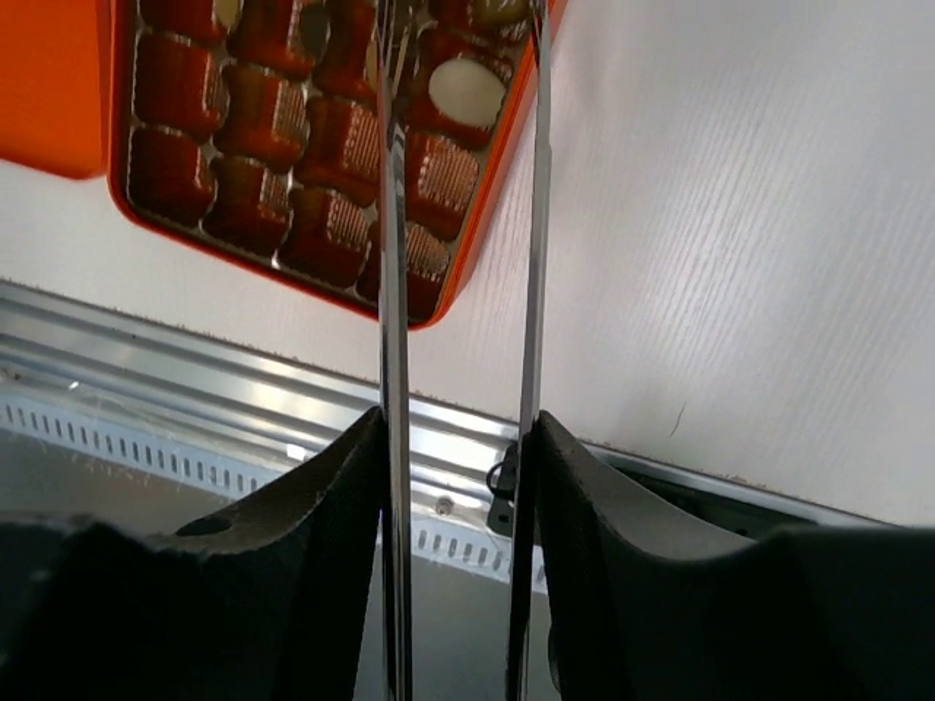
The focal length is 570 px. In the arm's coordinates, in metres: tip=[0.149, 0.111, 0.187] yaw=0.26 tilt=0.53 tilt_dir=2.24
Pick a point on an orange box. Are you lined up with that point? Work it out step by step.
Orange box: at (284, 168)
Spot straight below the gripper: (539, 261)
Error right in the image ≈ -0.124 m
Error up in the image ≈ 0.047 m
Image right, in the arm's axes = (cos(yaw), sin(yaw)) = (cos(0.26), sin(0.26)) = (0.966, 0.257)
Image up, in the arm's axes = (-sin(yaw), cos(yaw)) = (-0.257, 0.966)
Move = error right * image right + error up * image up = -0.124 * (0.966, 0.257) + 0.047 * (-0.257, 0.966) = (-0.132, 0.014) m
New position = tip + move = (0.149, 0.111) + (-0.132, 0.014) = (0.017, 0.125) m
Distance to move = sqrt((-0.132)^2 + 0.014^2) = 0.133 m
Lined up (within 0.02 m)? 0.133 >= 0.02, so no
